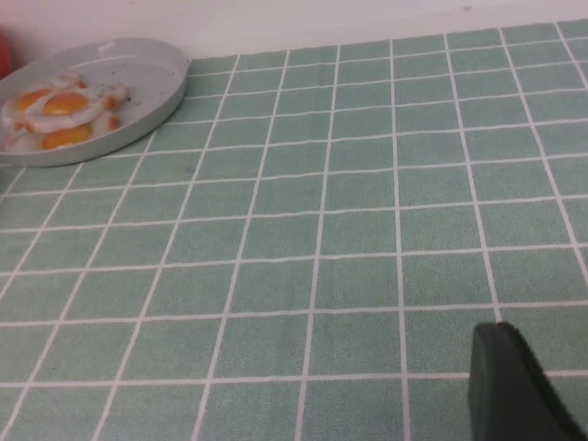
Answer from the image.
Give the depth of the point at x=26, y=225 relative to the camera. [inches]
15.7
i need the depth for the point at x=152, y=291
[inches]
13.0
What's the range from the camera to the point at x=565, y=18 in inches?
19.3
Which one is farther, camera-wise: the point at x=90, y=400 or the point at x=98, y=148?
point at x=98, y=148
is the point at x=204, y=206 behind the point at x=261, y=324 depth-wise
Yes.
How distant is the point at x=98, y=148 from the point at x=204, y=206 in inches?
4.5
